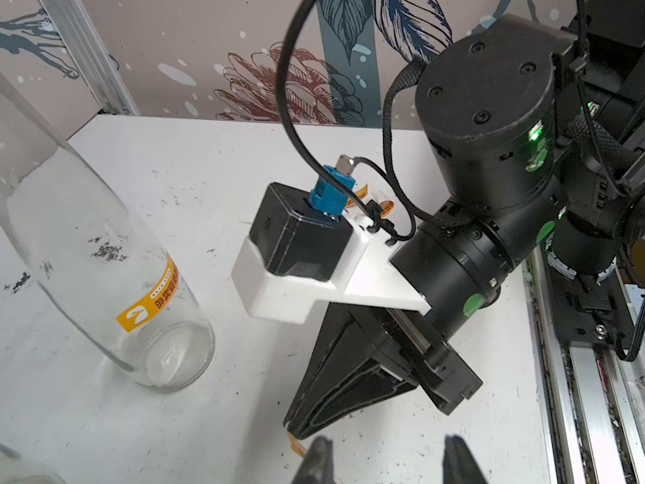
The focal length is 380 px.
The depth of the point at (112, 345) minus the depth of the point at (485, 186) comes out to fifteen centimetres.
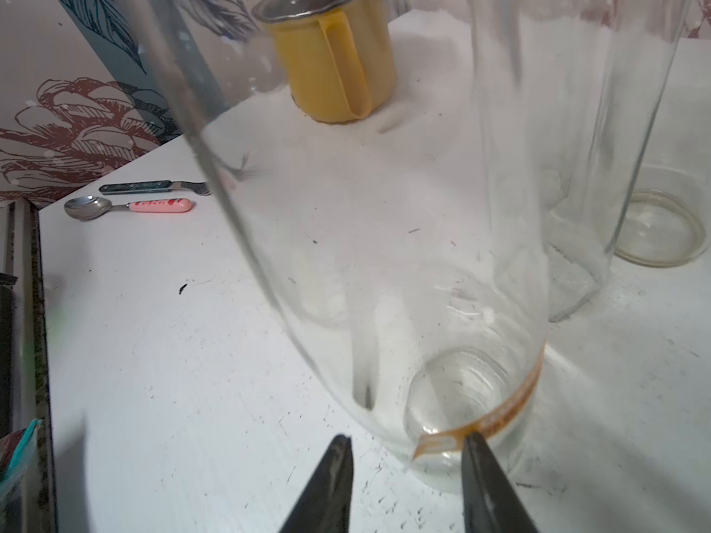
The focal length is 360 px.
The depth of the point at (83, 357) minus the depth of the point at (324, 442) comes out to eleven centimetres.
